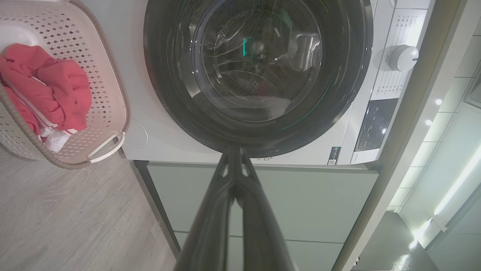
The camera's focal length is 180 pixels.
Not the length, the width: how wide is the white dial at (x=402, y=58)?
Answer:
6.1 cm
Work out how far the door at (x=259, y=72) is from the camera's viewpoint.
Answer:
48.0 cm
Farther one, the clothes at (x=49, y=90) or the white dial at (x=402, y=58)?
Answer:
the white dial
